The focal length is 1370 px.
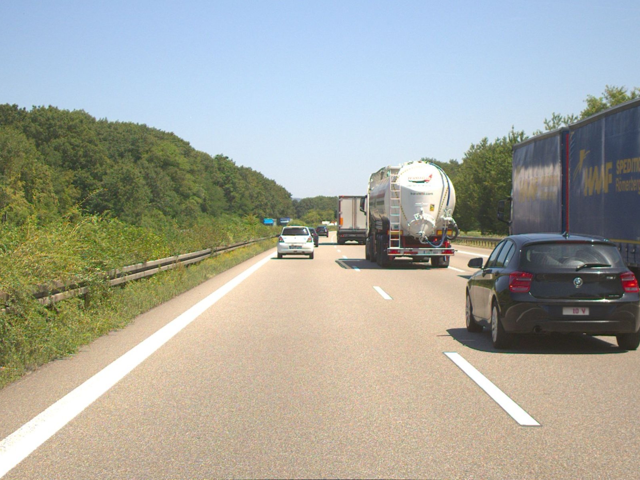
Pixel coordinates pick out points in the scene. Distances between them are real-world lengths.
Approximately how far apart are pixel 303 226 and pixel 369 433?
51.4 meters

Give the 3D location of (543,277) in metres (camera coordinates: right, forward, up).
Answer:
(2.46, 15.10, -0.40)

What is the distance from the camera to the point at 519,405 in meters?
11.7

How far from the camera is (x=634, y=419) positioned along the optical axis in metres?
10.8

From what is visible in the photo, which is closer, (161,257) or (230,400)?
(230,400)

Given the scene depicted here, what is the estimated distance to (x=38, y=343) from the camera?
15.6 m

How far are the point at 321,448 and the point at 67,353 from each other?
6.57 m

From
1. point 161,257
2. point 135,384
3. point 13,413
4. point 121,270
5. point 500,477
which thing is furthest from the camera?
point 161,257

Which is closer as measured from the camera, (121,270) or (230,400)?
(230,400)

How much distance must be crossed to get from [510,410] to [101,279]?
1050cm

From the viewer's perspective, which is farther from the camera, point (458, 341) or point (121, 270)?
point (121, 270)

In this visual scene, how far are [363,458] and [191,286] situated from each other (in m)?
22.4

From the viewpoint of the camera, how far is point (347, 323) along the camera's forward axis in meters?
21.0

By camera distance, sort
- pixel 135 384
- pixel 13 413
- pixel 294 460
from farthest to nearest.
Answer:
pixel 135 384 → pixel 13 413 → pixel 294 460

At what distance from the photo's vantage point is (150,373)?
14.1 metres

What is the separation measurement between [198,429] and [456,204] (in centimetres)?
3698

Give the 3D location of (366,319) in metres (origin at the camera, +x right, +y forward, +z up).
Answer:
(0.76, 22.24, -1.28)

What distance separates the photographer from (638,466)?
875 centimetres

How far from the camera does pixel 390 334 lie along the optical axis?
19.3m

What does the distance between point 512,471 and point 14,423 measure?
3.90 m

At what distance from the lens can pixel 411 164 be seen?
154ft

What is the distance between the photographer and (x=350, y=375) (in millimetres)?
14044

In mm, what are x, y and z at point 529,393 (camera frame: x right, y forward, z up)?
(1915, 12529, -1394)
